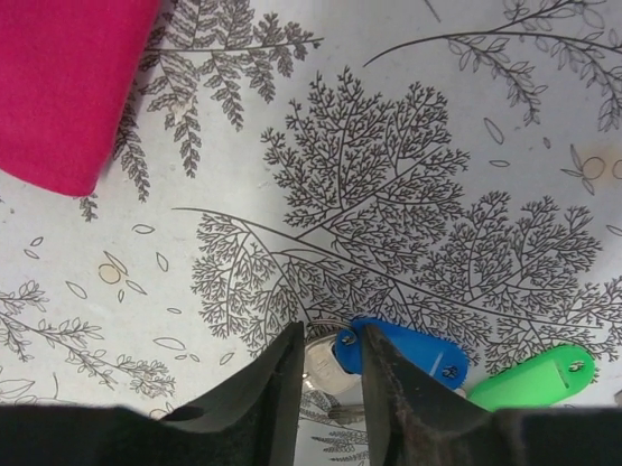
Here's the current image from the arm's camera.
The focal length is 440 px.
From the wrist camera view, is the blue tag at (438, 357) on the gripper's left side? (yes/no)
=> no
